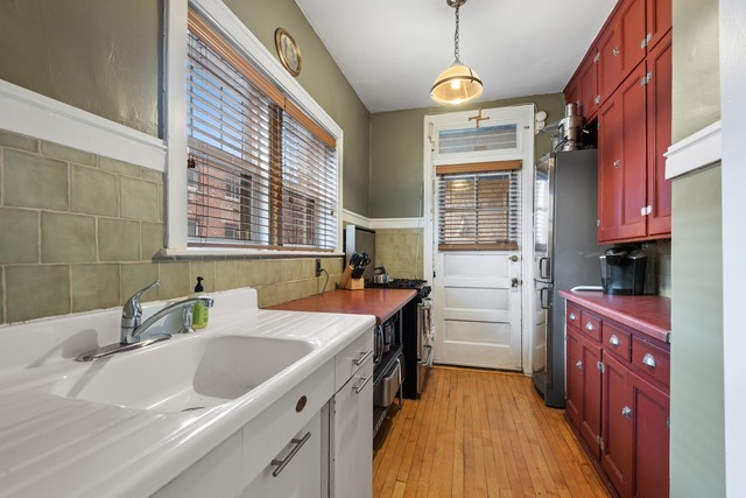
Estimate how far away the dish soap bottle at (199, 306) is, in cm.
113.3
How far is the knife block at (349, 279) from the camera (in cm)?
279.7
